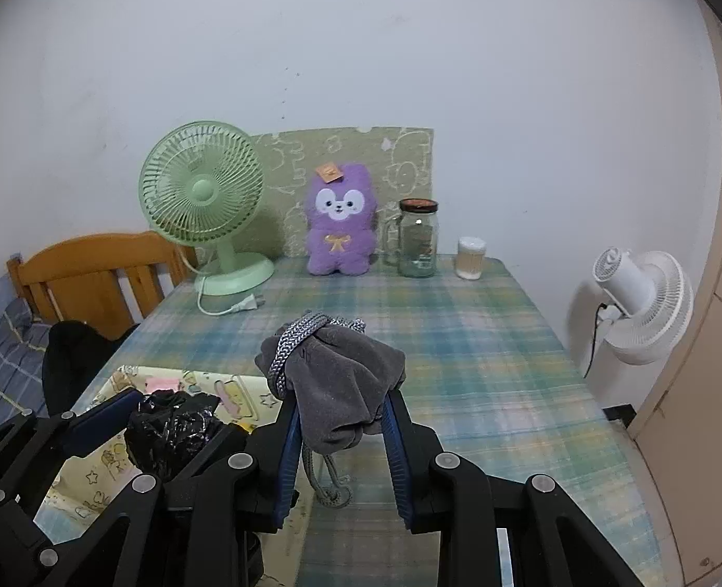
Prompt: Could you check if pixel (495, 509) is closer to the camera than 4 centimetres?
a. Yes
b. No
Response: b

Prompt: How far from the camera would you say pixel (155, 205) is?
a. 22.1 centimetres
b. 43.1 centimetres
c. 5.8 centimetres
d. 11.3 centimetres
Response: b

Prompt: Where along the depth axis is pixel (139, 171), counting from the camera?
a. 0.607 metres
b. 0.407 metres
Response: a

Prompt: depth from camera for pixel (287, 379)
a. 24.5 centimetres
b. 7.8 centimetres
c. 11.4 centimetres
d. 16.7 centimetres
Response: c

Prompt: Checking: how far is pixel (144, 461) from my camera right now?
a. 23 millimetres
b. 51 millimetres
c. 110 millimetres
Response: c

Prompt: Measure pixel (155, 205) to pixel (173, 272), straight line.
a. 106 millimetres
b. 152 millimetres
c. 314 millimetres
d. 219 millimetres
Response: c

